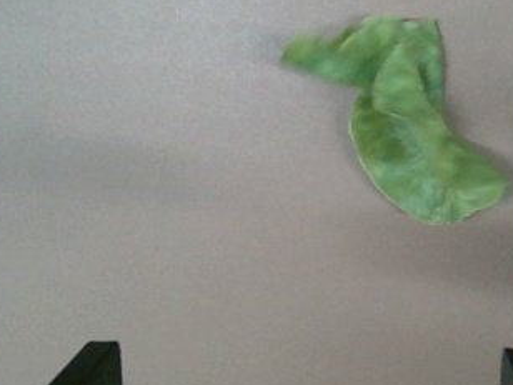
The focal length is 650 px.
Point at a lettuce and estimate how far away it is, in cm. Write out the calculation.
Position in the image: (405, 120)
Edge pixels: (352, 25), (442, 224)
Span in pixels = sqrt((442 - 352)**2 + (224 - 25)**2) = 218 px
True span ~ 11.9 cm
Depth = focal length * true span / span in pixels = 650 * 11.9 / 218 = 35.5 cm
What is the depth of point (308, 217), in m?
0.369
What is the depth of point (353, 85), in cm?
35.1
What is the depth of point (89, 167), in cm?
37.8
